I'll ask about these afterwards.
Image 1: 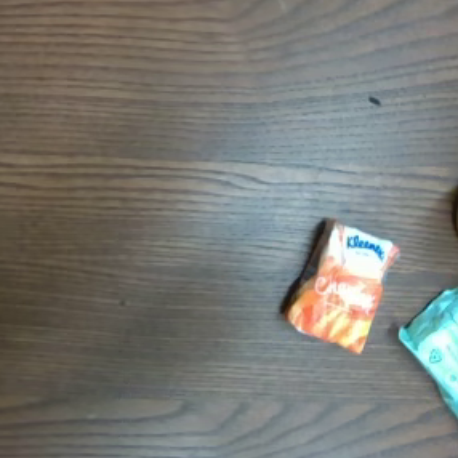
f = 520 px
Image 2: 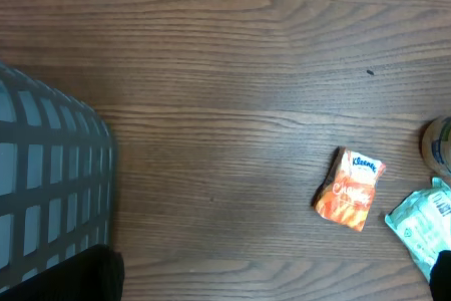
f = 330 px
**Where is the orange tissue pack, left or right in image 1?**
right

